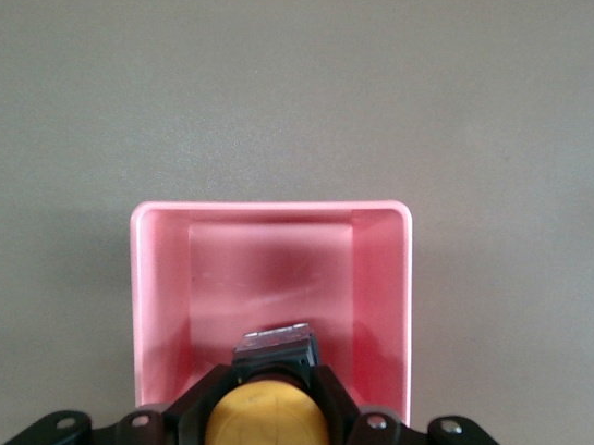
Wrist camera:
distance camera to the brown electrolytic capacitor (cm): Brown electrolytic capacitor not visible.
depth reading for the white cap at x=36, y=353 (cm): No white cap visible.
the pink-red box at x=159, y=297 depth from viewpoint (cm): 17.8
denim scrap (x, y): Not visible.
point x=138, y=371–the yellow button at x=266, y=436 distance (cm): 6.2
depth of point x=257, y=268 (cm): 23.1
